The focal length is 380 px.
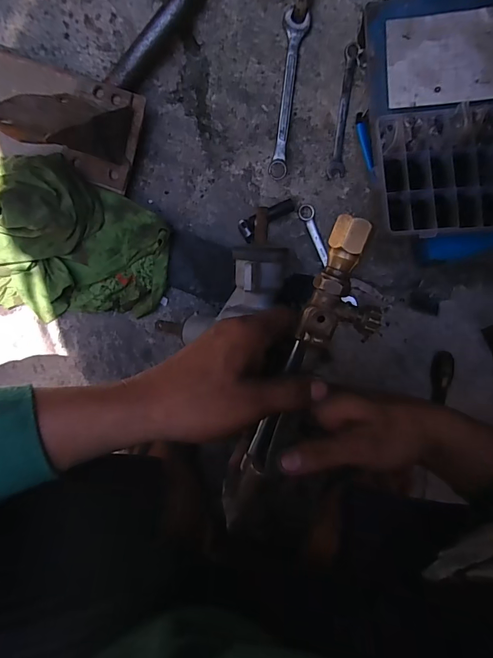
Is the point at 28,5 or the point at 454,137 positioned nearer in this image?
the point at 454,137

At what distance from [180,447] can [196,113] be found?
0.479 m

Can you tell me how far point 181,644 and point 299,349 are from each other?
0.206 metres

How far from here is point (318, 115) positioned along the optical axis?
0.502 meters

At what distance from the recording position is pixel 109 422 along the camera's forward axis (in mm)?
219

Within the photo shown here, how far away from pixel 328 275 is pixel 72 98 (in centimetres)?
47.7

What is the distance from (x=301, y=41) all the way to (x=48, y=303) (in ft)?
1.712

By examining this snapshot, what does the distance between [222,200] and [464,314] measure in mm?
376

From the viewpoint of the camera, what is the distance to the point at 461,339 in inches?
20.95

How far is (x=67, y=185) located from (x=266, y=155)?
279mm

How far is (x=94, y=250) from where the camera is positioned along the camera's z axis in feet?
1.841

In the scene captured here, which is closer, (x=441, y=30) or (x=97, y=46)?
(x=441, y=30)

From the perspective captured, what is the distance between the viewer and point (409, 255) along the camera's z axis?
1.656 feet

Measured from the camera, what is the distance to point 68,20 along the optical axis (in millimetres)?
560

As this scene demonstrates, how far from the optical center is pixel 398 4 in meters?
0.422

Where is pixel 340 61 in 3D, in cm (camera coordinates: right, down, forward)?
(12.3, -35.0, 48.8)

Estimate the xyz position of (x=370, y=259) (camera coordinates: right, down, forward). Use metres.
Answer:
(0.172, -0.097, 0.524)

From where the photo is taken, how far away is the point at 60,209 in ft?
1.671

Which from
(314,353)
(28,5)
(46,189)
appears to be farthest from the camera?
(28,5)

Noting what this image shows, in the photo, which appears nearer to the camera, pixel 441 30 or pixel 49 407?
pixel 49 407

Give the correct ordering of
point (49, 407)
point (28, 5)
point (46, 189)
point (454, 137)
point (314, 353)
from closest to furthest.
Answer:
point (49, 407) → point (314, 353) → point (454, 137) → point (46, 189) → point (28, 5)

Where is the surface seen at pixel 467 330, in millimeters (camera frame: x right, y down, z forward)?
(306, 1, 532)

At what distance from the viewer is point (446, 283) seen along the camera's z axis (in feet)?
1.703
